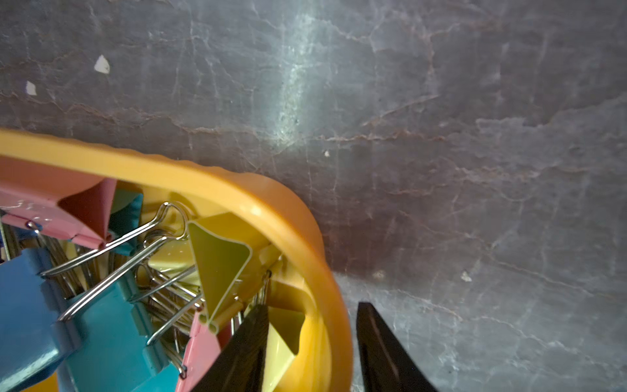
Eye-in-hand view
the pink binder clip at <64, 199> offset from gripper (L/R):
9.9 centimetres to the left
end effector to the pink binder clip at <64, 199> axial:
1.4 centimetres
the pink binder clip at <64, 199> up/down offset (gripper frame):
4.6 centimetres up
